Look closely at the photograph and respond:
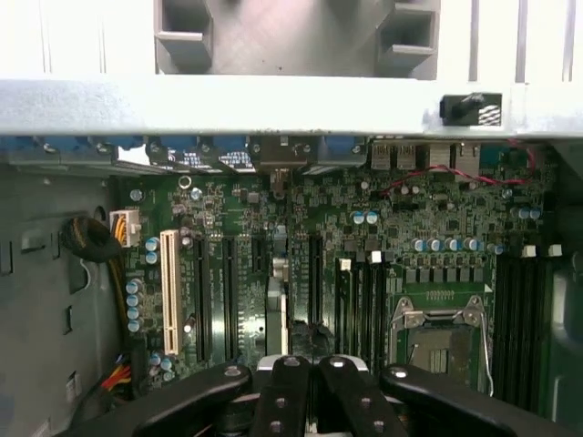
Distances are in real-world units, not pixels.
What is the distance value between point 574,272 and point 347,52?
0.234 m

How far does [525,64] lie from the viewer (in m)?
0.280

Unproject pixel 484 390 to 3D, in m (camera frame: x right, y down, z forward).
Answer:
(0.151, 0.131, 0.277)

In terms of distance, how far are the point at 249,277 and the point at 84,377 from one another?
0.117 m

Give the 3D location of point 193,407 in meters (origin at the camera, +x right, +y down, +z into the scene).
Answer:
(-0.023, 0.045, 0.086)

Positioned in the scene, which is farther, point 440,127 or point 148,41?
point 148,41

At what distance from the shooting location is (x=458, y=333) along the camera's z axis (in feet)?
0.893

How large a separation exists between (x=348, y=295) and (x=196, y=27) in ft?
0.696

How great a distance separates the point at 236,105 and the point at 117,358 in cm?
20.7

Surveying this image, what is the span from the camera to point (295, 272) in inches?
10.26

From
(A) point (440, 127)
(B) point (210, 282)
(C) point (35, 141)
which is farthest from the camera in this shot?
(B) point (210, 282)

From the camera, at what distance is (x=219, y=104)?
0.337 feet

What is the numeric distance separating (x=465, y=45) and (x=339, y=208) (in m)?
0.163

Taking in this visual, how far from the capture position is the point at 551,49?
0.923ft

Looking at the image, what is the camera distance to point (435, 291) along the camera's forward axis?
269 mm

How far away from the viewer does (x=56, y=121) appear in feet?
0.330

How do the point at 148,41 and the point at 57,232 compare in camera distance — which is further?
the point at 148,41

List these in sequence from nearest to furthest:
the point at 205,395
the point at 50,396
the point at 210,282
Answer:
1. the point at 205,395
2. the point at 50,396
3. the point at 210,282

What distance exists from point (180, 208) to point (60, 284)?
0.087m

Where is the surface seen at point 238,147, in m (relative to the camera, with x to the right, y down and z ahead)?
(-0.020, -0.030, 0.140)

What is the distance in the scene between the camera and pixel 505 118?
11.0 cm

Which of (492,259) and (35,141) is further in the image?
(492,259)

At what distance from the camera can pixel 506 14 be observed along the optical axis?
10.90 inches
